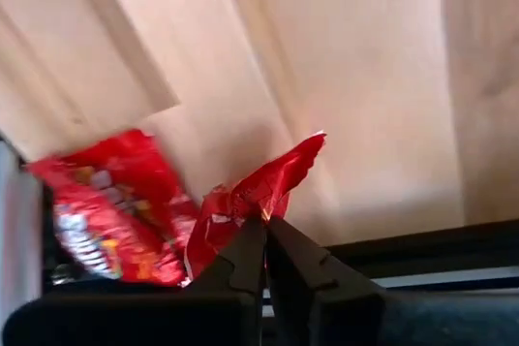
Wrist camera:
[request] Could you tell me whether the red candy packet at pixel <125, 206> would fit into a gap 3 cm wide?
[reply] no
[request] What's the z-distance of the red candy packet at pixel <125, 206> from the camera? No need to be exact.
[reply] 6 in, roughly.
